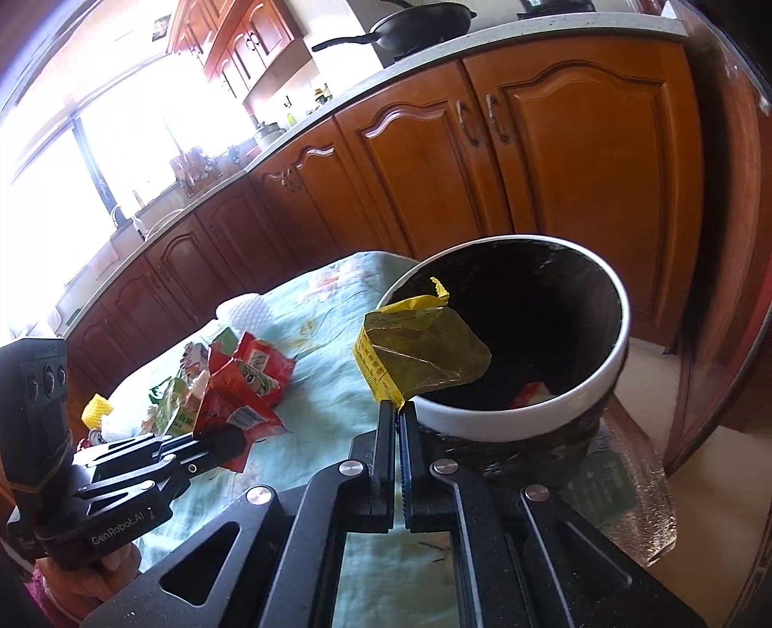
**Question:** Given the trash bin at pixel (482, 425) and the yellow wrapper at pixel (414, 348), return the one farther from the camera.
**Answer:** Comparing the trash bin at pixel (482, 425) with the yellow wrapper at pixel (414, 348), the object at greater depth is the trash bin.

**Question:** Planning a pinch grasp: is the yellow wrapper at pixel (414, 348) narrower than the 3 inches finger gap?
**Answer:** Yes.

